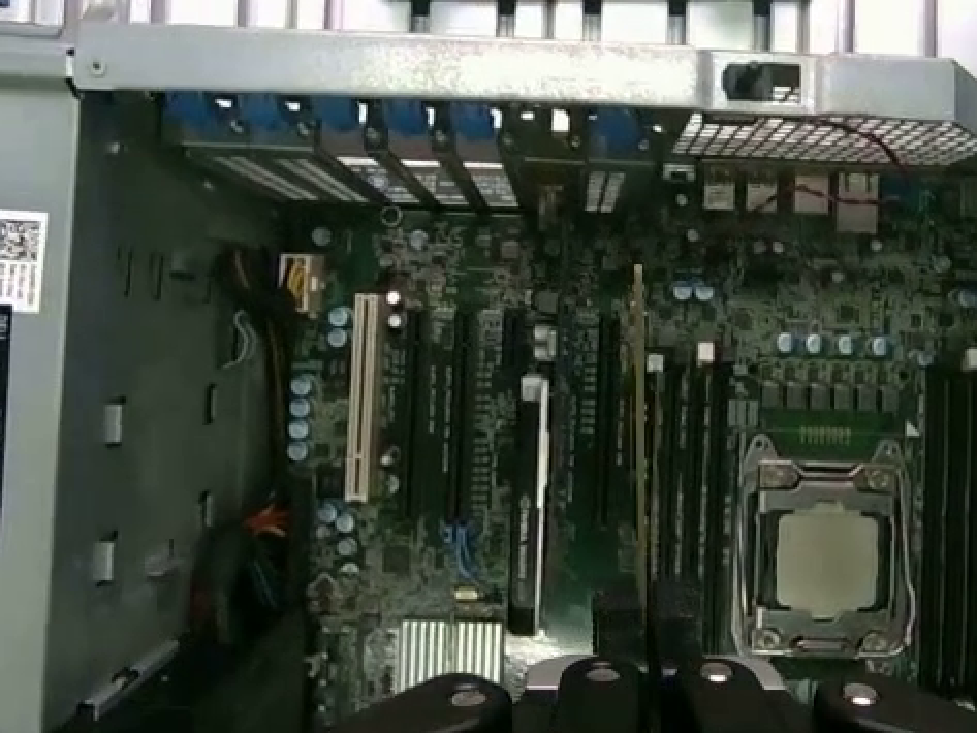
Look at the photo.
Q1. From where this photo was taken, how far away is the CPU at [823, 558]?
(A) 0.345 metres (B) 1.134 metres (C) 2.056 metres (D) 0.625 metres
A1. A

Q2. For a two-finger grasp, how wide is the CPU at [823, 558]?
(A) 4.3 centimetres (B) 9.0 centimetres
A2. A

